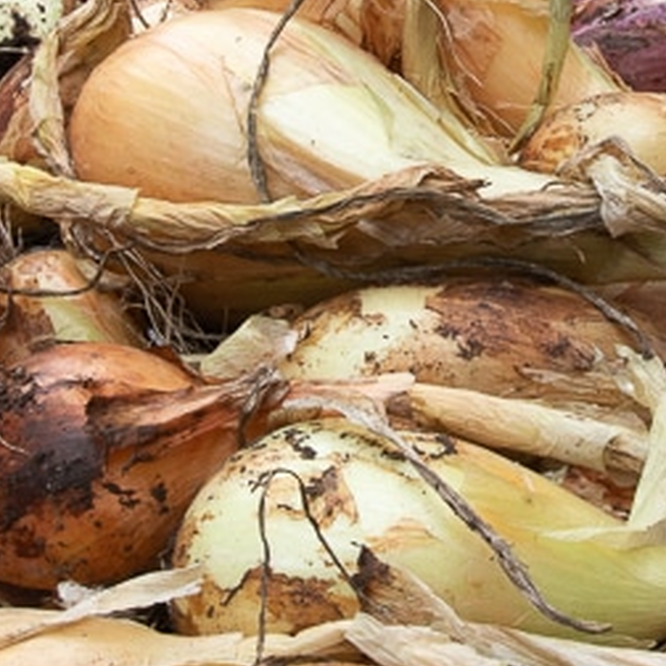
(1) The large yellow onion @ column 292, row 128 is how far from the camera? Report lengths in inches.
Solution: 21.4 inches
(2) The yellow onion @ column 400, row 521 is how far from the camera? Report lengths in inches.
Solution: 17.4 inches
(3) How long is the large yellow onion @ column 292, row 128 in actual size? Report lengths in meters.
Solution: 0.125 meters
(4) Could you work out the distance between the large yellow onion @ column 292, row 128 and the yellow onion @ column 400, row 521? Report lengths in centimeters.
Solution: 13.9 centimeters
